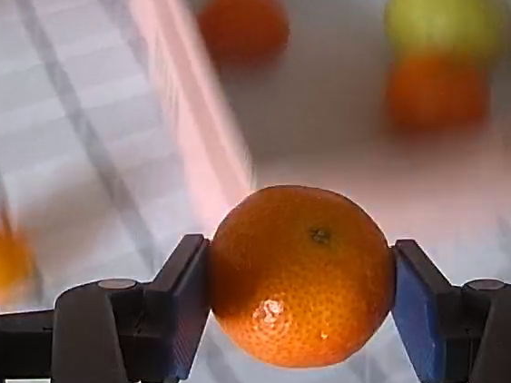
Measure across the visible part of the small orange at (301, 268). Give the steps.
Physical size: about 3.7 cm
Edge pixels: (301, 186), (301, 367)
Apparent size = 367 - 186 = 181 px
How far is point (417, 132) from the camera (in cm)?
30.1
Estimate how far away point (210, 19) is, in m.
0.327
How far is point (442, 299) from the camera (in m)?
0.105
